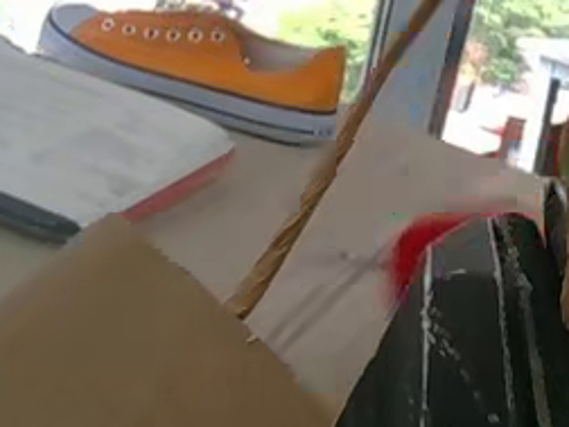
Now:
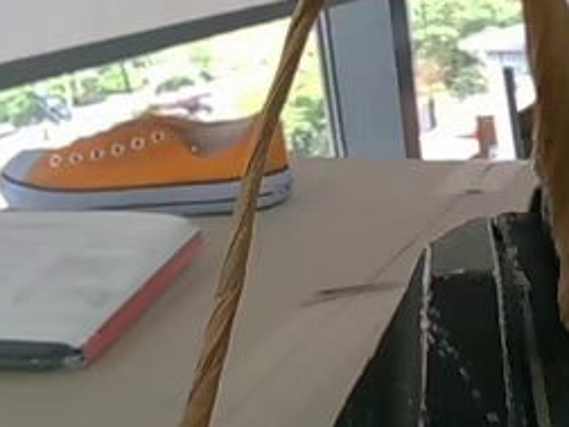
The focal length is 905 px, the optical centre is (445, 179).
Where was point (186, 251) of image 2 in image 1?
[217, 165]
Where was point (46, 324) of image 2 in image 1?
[59, 194]
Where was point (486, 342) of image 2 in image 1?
on the gripper
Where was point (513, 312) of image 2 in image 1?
on the gripper
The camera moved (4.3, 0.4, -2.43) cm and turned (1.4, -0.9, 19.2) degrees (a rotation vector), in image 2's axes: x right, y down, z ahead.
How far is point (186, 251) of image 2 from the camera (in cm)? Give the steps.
Same point in image 1: (217, 165)
Lens distortion: small
Without the rotation = (217, 165) rotated by (-1.4, 0.9, -19.2) degrees = (243, 260)
Disparity in x = 243 - 186 = 57 px
Pixels from centre = 243 - 445 = -202 px
Depth = (focal length * move right - pixels from centre * move ahead) / disparity = (905 * 4.3 - (-202) * (-2.43)) / 57 = (3891.5 - 490.86) / 57 = 3400.64 / 57 = 59.7 cm
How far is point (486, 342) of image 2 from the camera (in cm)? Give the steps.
Same point in image 1: it moves with the camera, so can't triangulate
Depth: about 6.7 cm
